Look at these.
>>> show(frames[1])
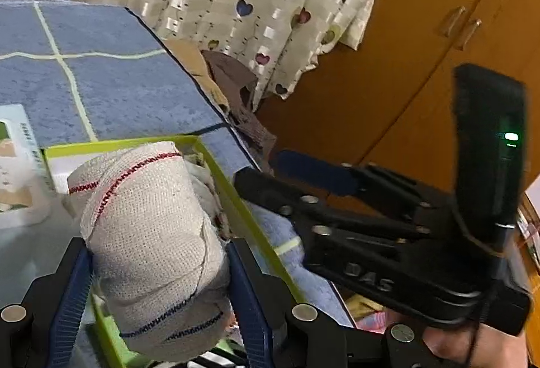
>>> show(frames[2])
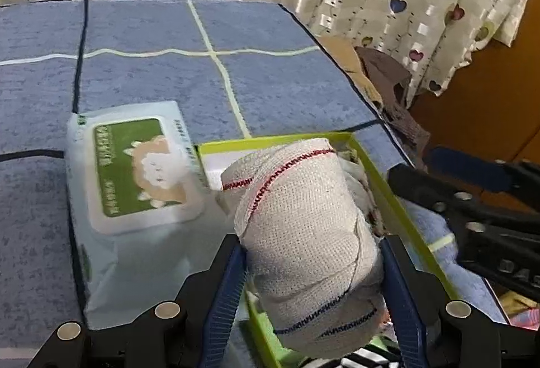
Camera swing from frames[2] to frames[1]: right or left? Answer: right
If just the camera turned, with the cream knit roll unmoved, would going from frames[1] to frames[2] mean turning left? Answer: yes
